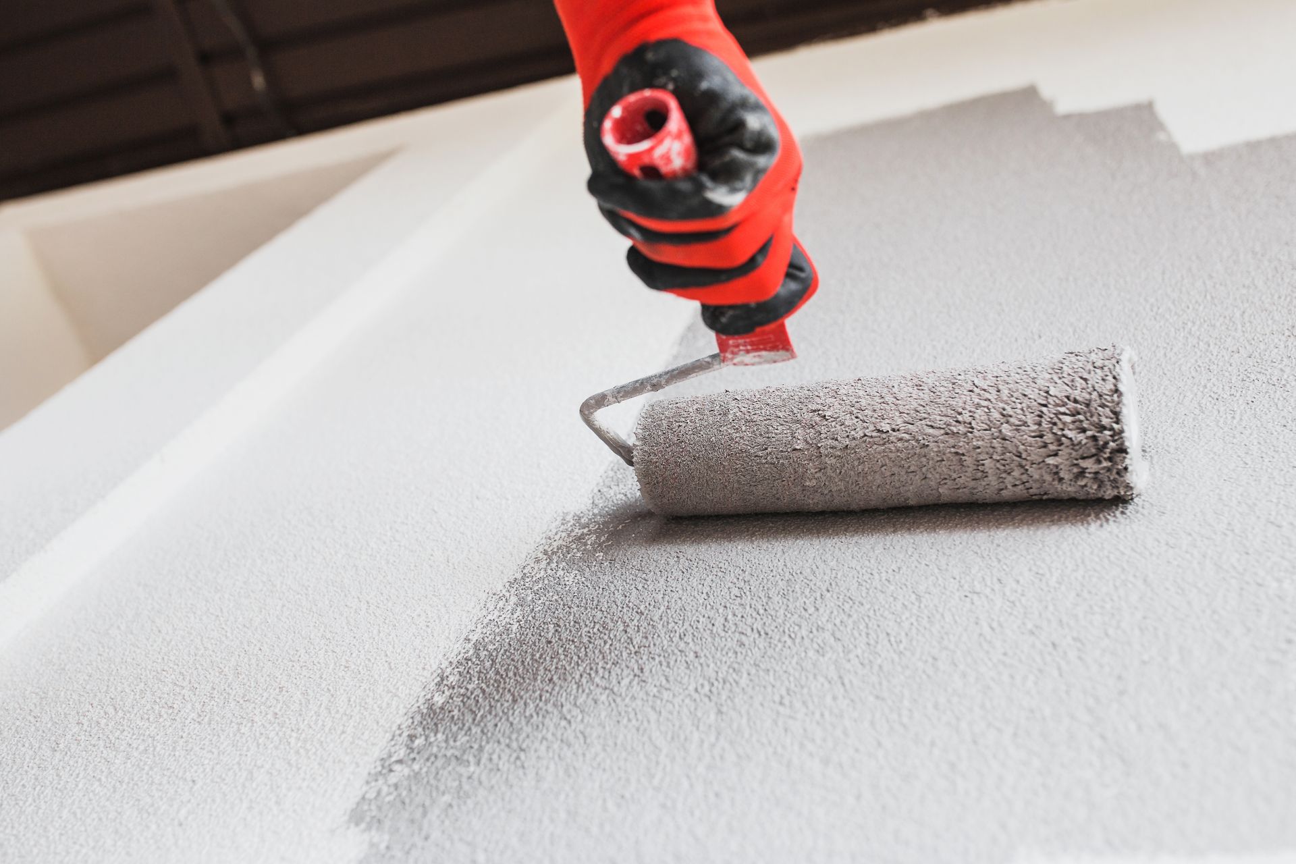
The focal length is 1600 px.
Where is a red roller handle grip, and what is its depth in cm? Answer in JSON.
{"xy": [671, 158], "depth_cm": 60.8}
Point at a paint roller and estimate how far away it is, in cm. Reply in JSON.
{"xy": [884, 435], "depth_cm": 73.5}
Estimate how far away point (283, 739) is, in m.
0.72
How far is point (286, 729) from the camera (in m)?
0.72
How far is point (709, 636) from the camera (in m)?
0.71
